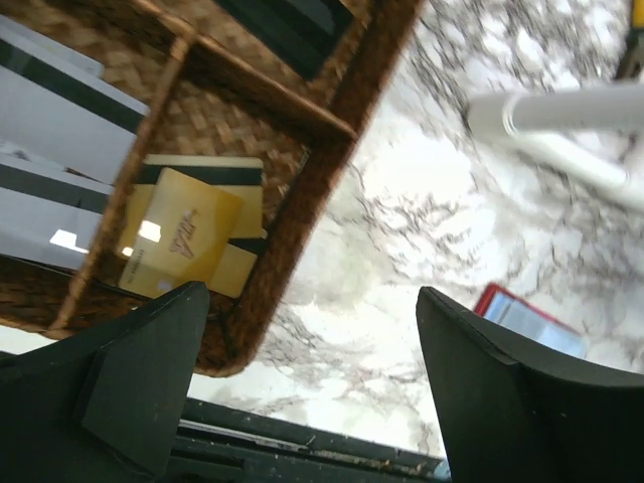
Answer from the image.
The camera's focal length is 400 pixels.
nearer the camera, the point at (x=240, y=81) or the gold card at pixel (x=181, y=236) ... point at (x=240, y=81)
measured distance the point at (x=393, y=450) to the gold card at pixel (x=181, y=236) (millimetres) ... 293
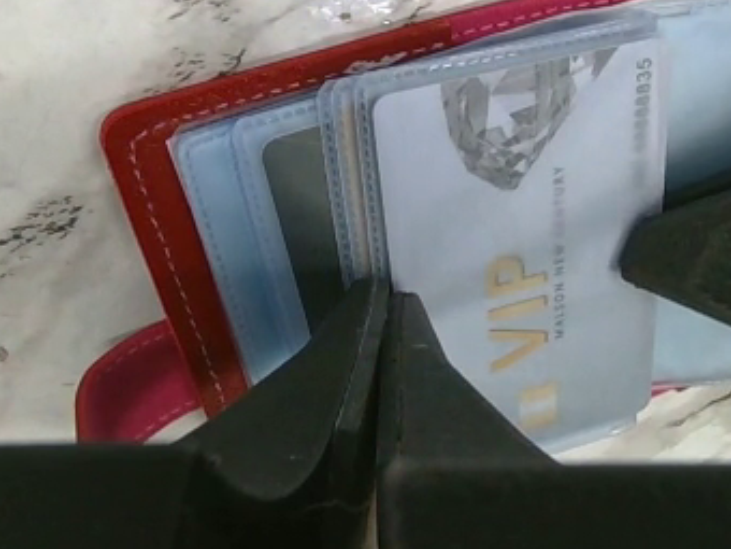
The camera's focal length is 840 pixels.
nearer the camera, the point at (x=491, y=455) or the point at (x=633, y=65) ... point at (x=491, y=455)
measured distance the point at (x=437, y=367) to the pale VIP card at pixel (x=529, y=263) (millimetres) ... 57
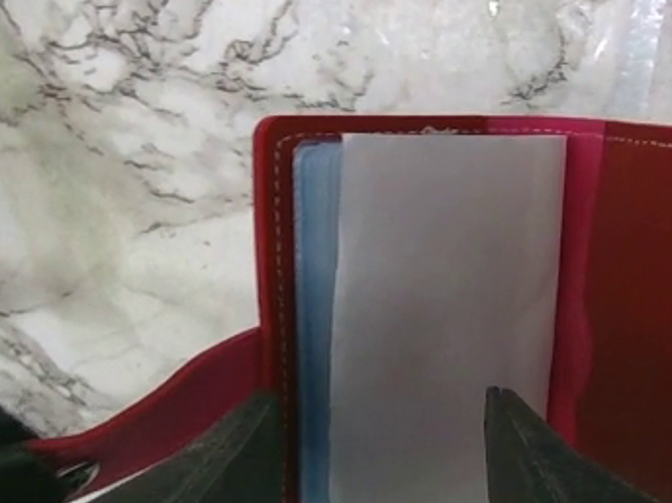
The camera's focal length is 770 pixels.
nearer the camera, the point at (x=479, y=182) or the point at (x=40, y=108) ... point at (x=479, y=182)
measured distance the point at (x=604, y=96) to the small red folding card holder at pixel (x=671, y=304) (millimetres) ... 59
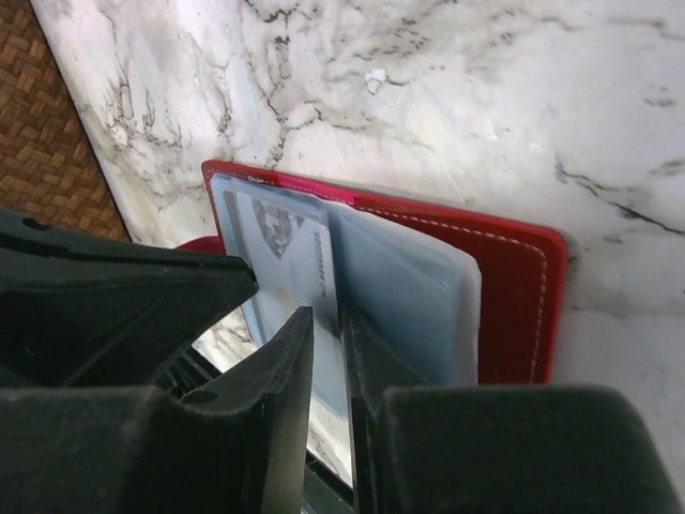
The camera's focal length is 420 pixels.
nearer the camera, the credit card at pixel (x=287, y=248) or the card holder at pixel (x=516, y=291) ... card holder
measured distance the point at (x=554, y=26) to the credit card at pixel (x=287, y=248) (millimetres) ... 104
